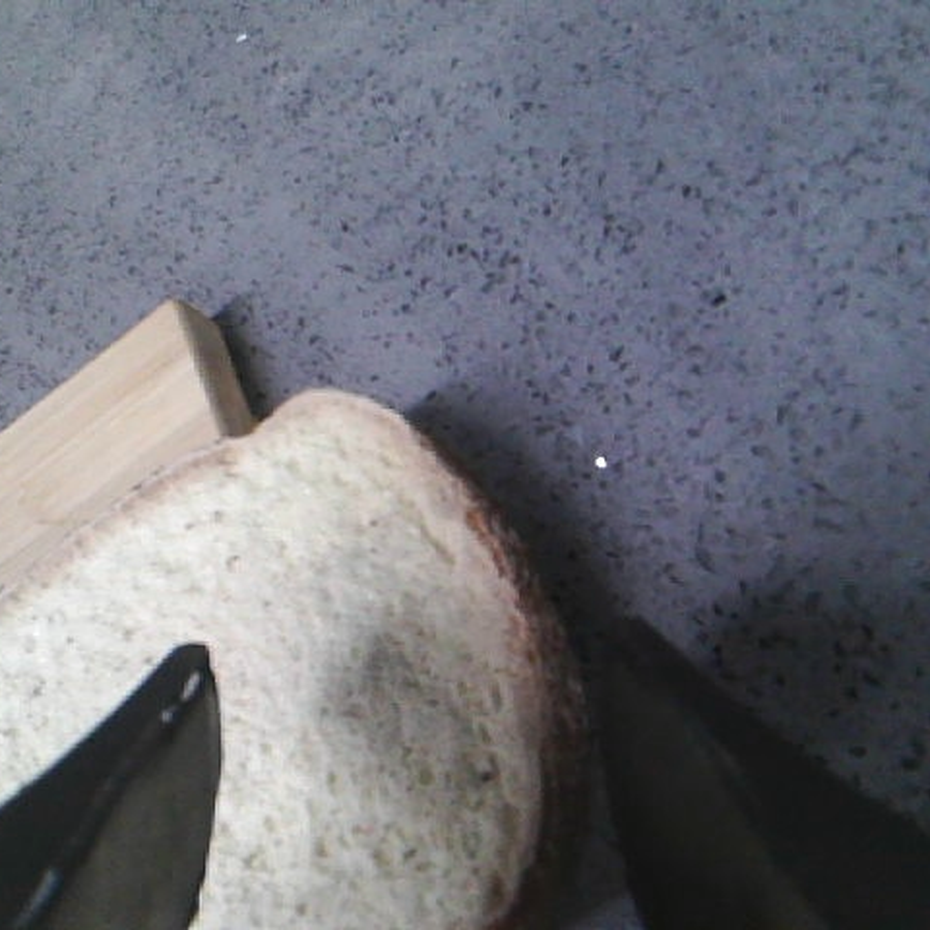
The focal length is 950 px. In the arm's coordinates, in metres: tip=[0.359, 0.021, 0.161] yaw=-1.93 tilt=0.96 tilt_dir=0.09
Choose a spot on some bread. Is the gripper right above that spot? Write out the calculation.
Bread: at (394, 667)
Where the gripper would land: (502, 731)
Error right in the image: about -0.017 m
Error up in the image: about 0.011 m
Image right, in the arm's axes = (cos(yaw), sin(yaw)) = (cos(-1.93), sin(-1.93)) = (-0.352, -0.936)
Image up, in the arm's axes = (-sin(yaw), cos(yaw)) = (0.936, -0.352)
Move = error right * image right + error up * image up = -0.017 * (-0.352, -0.936) + 0.011 * (0.936, -0.352) = (0.016, 0.012) m
Target = tip + move = (0.359, 0.021) + (0.016, 0.012) = (0.375, 0.033) m
Distance to move = sqrt(0.016^2 + 0.012^2) = 0.02000 m
Lined up (within 0.02 m)? 0.02000 >= 0.02, so no
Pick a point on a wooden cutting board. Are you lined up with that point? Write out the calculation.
Wooden cutting board: at (157, 398)
Where the gripper would land: (502, 731)
Error right in the image: about -0.088 m
Error up in the image: about 0.086 m
Image right, in the arm's axes = (cos(yaw), sin(yaw)) = (cos(-1.93), sin(-1.93)) = (-0.352, -0.936)
Image up, in the arm's axes = (-sin(yaw), cos(yaw)) = (0.936, -0.352)
Move = error right * image right + error up * image up = -0.088 * (-0.352, -0.936) + 0.086 * (0.936, -0.352) = (0.111, 0.052) m
Target = tip + move = (0.359, 0.021) + (0.111, 0.052) = (0.470, 0.073) m
Distance to move = sqrt(0.111^2 + 0.052^2) = 0.123 m
Lined up (within 0.02 m)? 0.123 >= 0.02, so no
